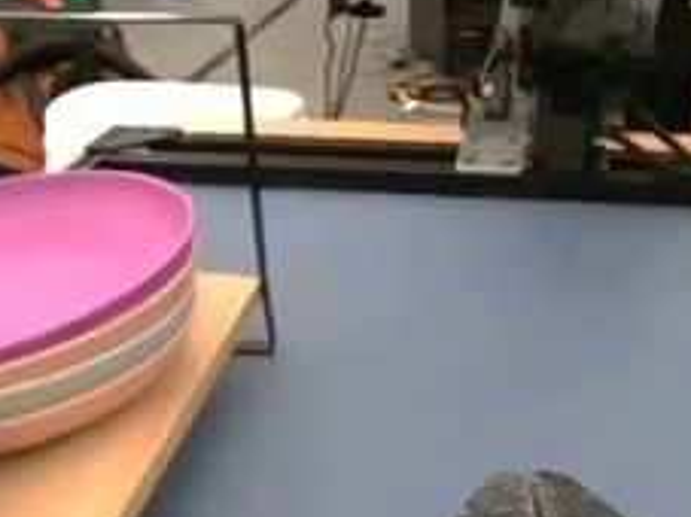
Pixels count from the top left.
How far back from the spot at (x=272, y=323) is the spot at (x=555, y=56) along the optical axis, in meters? about 0.16 metres
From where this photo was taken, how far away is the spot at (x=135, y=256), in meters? about 0.46 metres
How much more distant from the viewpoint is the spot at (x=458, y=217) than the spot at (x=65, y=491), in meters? about 0.35 metres
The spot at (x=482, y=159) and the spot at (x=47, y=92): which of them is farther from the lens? the spot at (x=47, y=92)
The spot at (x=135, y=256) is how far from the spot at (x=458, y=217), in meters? about 0.31 metres
